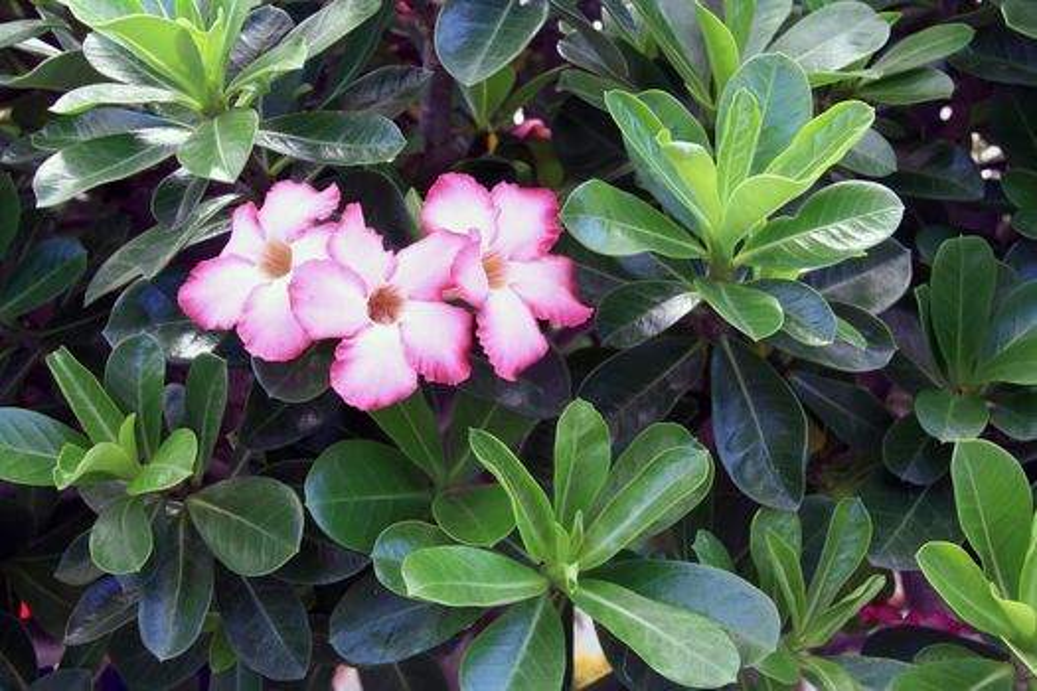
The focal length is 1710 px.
What is the length of the light green leaf seen at (826,228) at its widest or tallest, whichever is longer in inches? Digits only. Answer: 3.0
I wonder which is bigger, the flower cluster seen at (392,289) or the pink flower seen at (506,265). Answer: flower cluster
Please report the distance between the lens and the light green leaf seen at (826,228). Answer in inches. Digits only. Answer: 29.6
Before I do anything, I need to know how wide the light green leaf seen at (826,228) is. Answer in inches. Digits only. Answer: 1.2
Before I do anything, I need to know how wide the rosette of leaves seen at (743,249) is. Answer in inches. Digits only. Answer: 5.5
